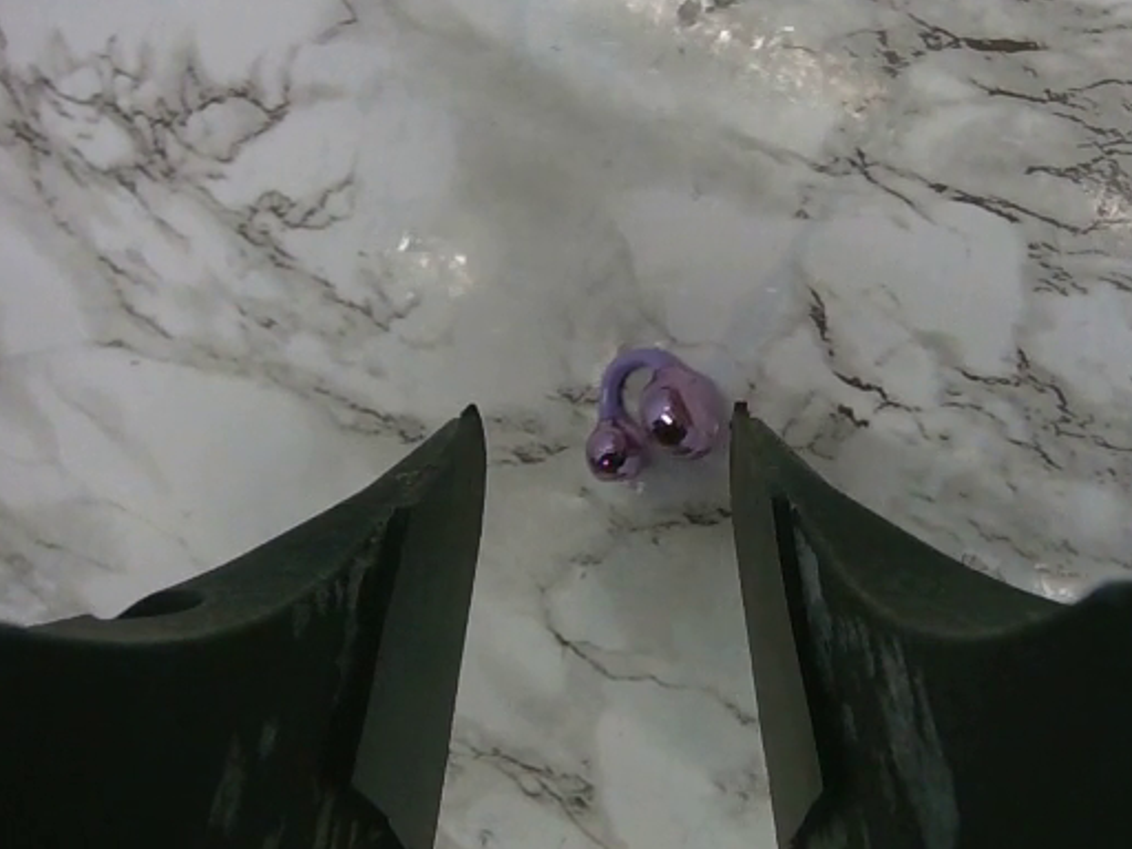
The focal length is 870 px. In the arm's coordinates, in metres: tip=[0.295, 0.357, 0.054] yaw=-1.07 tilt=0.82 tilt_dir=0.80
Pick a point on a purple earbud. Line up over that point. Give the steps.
Purple earbud: pixel (682, 401)
Going straight down, the gripper lands at: (645, 416)
Gap right in the image ≈ 0.007 m
Gap up in the image ≈ 0.003 m
Image right, in the arm's axes = (cos(yaw), sin(yaw)) = (cos(-1.07), sin(-1.07)) = (0.480, -0.877)
Image up, in the arm's axes = (-sin(yaw), cos(yaw)) = (0.877, 0.480)
Move = gap right × image right + gap up × image up = 0.007 × (0.480, -0.877) + 0.003 × (0.877, 0.480) = (0.006, -0.005) m
Goal = tip + move = (0.295, 0.357) + (0.006, -0.005) = (0.301, 0.352) m
Distance to move = √(0.006² + (-0.005)²) = 0.008 m
Already lined up (within 0.02 m)? 0.008 < 0.02, so yes
